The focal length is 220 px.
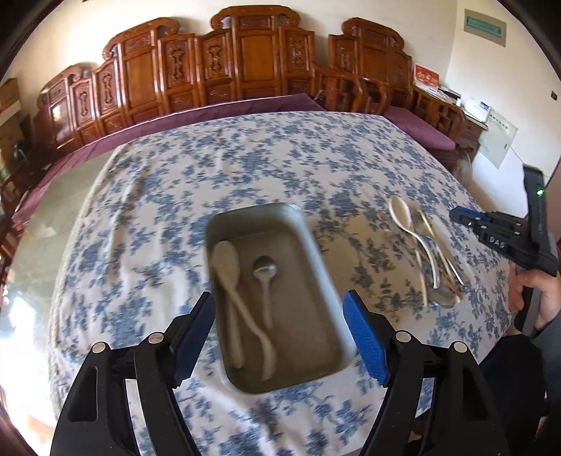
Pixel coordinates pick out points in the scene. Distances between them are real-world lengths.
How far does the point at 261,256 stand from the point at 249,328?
3.77 inches

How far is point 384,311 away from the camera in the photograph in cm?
24.2

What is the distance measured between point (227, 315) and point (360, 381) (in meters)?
0.17

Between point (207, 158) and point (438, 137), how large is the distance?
122.7 cm

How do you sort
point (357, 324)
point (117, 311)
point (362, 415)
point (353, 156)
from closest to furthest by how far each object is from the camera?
point (357, 324) → point (362, 415) → point (117, 311) → point (353, 156)

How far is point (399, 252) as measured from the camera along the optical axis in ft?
0.98

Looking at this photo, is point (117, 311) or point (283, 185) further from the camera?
point (283, 185)

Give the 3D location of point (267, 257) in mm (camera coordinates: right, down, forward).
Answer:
(-16, 25, 284)

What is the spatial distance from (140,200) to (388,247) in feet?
1.49

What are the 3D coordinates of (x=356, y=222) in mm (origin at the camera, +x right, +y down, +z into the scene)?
(123, -26, 332)

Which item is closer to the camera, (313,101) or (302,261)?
(302,261)

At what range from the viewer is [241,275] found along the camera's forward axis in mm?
268

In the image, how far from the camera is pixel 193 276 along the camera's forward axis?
0.27 m

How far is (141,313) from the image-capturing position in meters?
0.23

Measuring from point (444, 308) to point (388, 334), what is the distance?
260 mm

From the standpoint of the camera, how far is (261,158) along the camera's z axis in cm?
43.9

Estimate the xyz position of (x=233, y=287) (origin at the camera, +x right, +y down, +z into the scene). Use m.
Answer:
(-0.056, 0.059, 0.249)

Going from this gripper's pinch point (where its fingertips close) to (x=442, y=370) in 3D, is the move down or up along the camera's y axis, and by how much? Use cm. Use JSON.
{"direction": "down", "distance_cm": 1.8}

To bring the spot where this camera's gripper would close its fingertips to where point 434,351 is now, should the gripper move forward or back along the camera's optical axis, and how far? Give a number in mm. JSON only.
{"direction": "back", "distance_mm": 67}

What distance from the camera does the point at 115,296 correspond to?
238mm

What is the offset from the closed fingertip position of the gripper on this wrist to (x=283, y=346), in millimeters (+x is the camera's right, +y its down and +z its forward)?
(4, 84, 87)

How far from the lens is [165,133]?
0.55 metres

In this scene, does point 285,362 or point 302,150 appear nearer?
point 285,362

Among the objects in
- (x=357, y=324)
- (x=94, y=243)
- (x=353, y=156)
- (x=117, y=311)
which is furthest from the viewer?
(x=353, y=156)

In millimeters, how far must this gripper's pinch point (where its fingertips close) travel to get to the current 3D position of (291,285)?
135

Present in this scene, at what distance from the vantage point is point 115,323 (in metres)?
0.21

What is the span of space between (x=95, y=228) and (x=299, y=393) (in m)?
0.45
